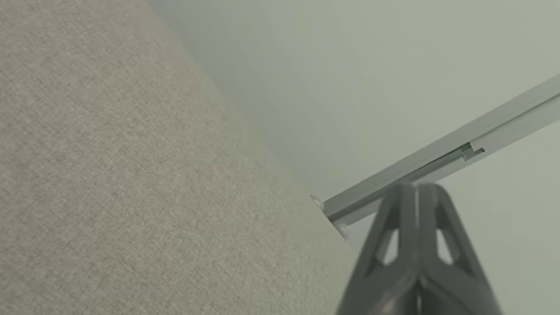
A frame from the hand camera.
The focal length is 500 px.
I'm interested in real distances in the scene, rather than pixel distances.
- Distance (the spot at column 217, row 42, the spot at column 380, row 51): 22 centimeters.
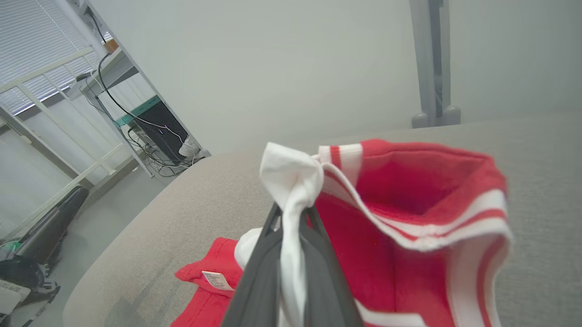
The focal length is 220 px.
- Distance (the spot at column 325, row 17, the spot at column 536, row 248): 60 centimeters.
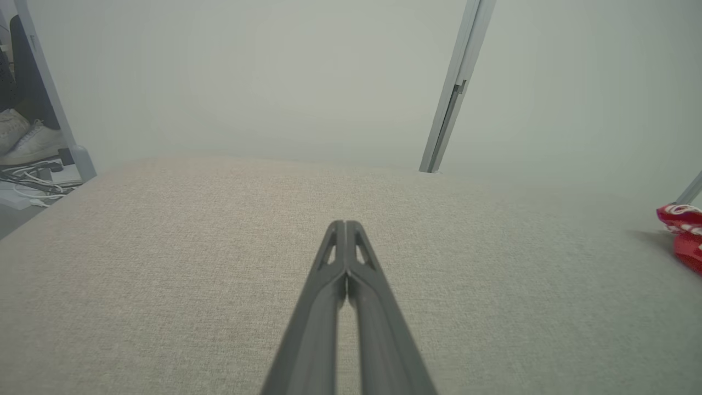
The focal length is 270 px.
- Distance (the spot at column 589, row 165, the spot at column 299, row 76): 96 centimeters.
